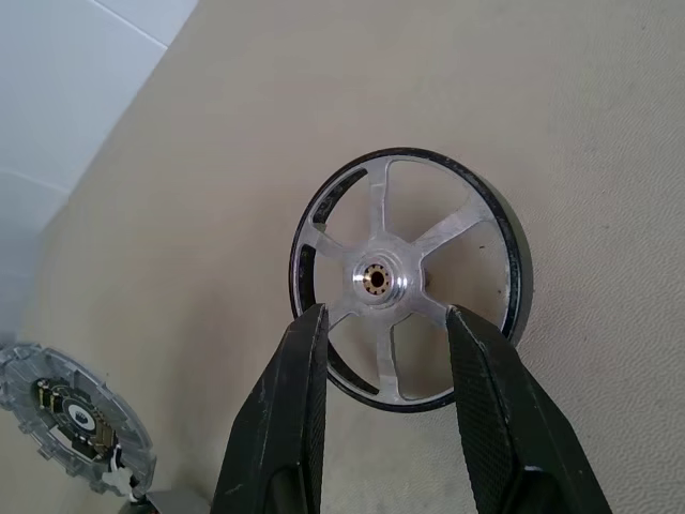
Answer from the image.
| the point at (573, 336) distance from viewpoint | 12.1 centimeters. |
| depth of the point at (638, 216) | 12.2 centimeters. |
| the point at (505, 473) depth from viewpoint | 6.3 centimeters. |
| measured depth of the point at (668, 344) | 10.8 centimeters. |
